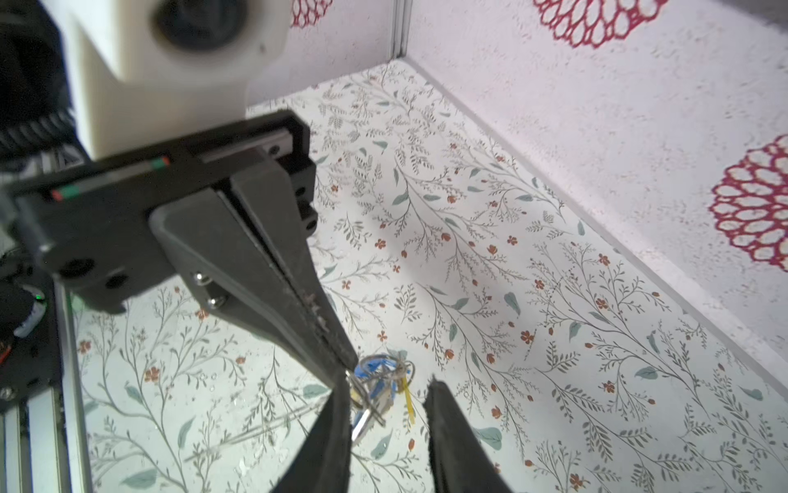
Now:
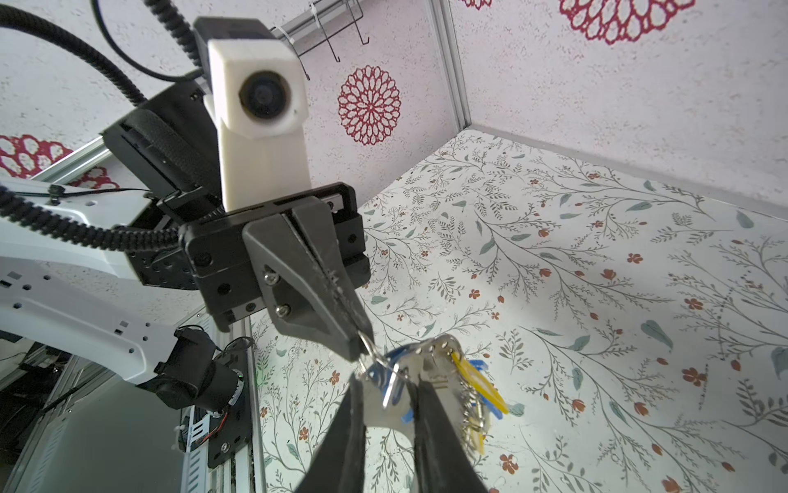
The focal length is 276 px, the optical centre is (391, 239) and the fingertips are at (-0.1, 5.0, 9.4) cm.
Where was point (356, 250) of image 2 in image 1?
[303, 201]
